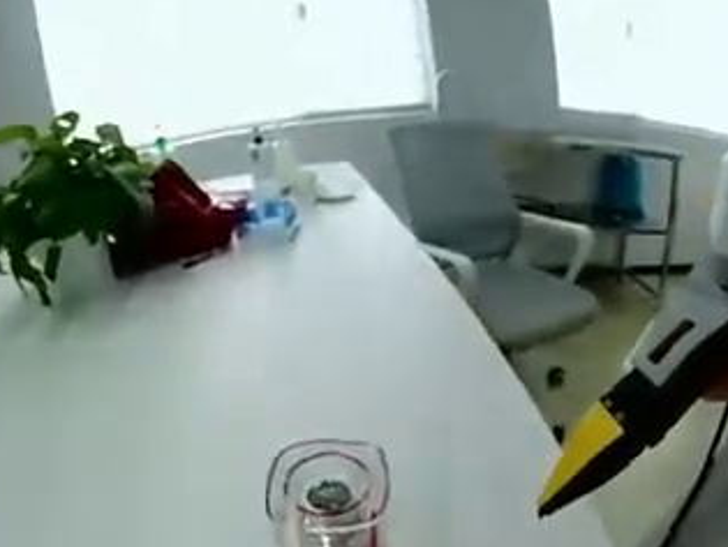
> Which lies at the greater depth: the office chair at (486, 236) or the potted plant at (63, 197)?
office chair
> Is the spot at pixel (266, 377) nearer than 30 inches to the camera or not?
Yes
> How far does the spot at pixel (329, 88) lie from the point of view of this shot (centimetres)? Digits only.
223.0
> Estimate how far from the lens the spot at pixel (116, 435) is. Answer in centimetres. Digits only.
41.0
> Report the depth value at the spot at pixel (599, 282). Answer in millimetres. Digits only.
2596
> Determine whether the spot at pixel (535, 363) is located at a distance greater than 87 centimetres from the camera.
Yes
